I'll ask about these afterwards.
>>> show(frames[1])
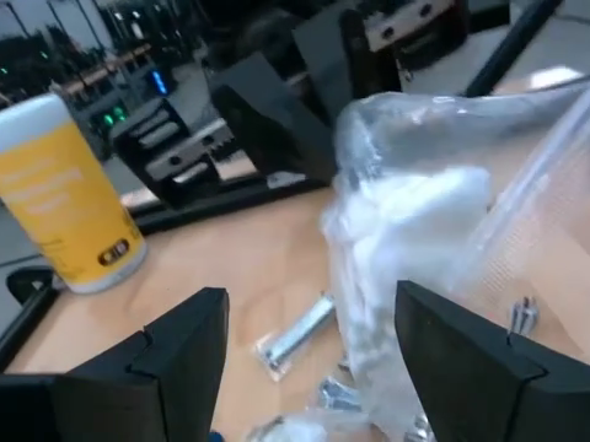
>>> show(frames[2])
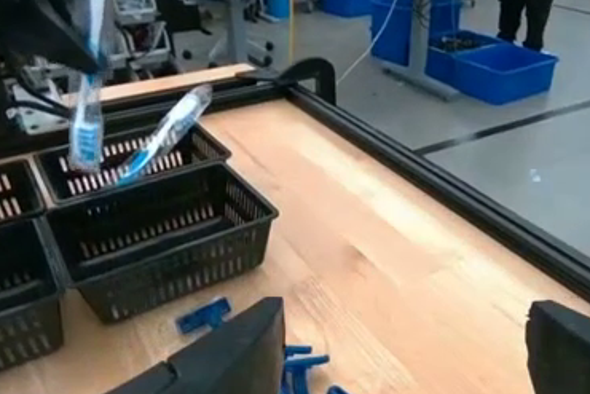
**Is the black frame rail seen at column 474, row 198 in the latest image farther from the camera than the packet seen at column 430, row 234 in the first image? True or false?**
True

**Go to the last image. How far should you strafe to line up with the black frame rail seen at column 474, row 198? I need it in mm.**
right: 105

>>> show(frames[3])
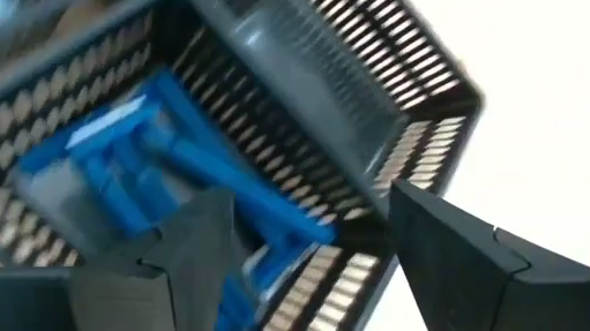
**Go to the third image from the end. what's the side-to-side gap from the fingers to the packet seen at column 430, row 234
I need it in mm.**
right: 34

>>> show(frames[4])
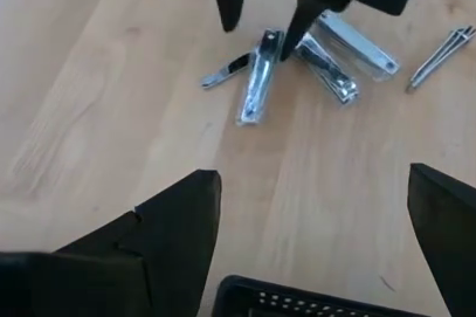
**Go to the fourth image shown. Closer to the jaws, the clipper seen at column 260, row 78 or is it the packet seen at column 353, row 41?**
clipper

